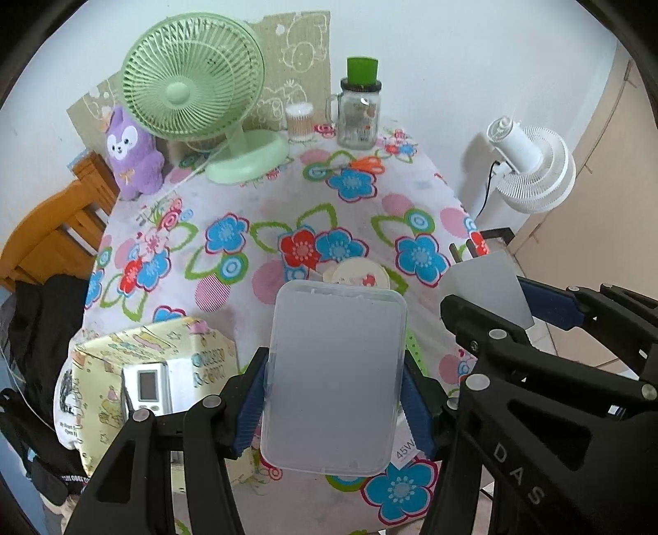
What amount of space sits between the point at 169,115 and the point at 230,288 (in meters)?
0.259

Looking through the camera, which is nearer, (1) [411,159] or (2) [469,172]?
(1) [411,159]

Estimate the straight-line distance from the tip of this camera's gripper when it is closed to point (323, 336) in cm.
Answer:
3.3

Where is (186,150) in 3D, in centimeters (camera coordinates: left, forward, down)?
(33.7, 45.4, -32.0)

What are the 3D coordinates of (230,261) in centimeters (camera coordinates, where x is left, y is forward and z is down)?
(14.0, 33.0, -3.6)

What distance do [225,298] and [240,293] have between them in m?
0.022

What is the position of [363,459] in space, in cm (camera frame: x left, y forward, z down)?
(-1.3, 8.7, 7.2)

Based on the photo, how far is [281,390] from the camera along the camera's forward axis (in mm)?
96

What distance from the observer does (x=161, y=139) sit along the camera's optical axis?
0.396 metres

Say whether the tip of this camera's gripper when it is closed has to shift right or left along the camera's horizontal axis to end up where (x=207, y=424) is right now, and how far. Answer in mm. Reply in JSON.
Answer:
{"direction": "left", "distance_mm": 37}

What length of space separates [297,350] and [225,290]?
0.245m

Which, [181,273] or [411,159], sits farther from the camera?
[411,159]

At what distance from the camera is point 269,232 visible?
350 millimetres

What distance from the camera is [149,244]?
13.89 inches

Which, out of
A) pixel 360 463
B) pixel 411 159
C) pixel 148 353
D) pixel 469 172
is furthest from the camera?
pixel 469 172

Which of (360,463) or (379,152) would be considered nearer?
(360,463)

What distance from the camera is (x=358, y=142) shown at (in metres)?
0.418

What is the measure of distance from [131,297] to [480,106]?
928 mm

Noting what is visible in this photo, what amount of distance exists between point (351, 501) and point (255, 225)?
1.255 feet

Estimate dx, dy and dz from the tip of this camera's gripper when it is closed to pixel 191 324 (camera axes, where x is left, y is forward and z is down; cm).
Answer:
(11.9, 5.9, -0.3)

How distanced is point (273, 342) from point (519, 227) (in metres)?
1.576

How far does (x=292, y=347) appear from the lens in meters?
0.100

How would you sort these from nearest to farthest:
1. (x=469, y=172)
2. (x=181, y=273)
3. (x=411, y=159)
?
(x=181, y=273), (x=411, y=159), (x=469, y=172)

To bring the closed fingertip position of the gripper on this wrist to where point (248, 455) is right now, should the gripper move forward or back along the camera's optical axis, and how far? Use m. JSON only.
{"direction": "forward", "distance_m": 0.072}

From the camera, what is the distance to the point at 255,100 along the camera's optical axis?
263 millimetres

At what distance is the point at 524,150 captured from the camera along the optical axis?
423mm

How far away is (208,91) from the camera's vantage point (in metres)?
0.211
